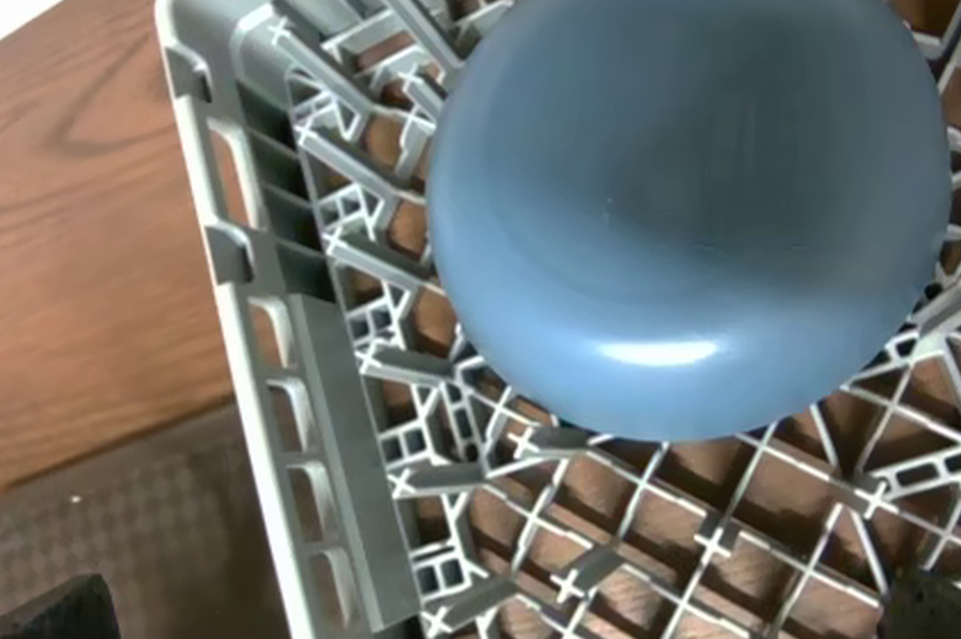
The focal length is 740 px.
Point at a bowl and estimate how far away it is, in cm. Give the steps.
Position in the image: (685, 195)
Opposite edges: (427, 198), (948, 198)
Size in pixels = 948 − 427 = 521 px
True size ≈ 18.1 cm
Depth = focal length × true size / size in pixels = 740 × 18.1 / 521 = 25.7 cm
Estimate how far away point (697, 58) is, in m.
0.247
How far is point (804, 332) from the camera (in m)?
0.239
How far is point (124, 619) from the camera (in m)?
0.089
